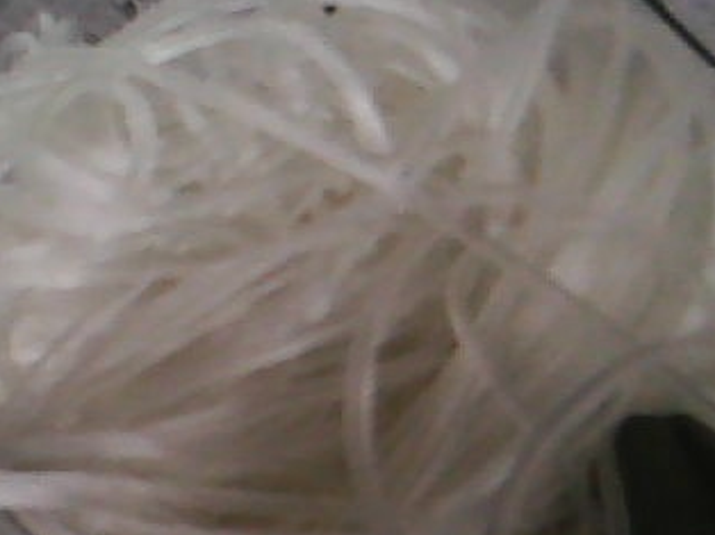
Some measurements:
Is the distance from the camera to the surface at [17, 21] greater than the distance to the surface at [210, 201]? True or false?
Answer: true
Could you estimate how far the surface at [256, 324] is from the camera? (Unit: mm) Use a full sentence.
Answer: The image puts the surface at [256, 324] at a depth of 117 millimetres.
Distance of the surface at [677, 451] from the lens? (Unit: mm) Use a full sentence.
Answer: The estimated depth of the surface at [677, 451] from the camera is 105 millimetres.
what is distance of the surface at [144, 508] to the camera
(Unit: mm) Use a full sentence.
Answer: The camera is separated from the surface at [144, 508] by 108 millimetres.
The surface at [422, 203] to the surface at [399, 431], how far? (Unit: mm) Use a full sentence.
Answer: The direct distance between the surface at [422, 203] and the surface at [399, 431] works out to 25 millimetres.
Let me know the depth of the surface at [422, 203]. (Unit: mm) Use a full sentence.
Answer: From the viewpoint of this photo, the surface at [422, 203] is 123 millimetres away.
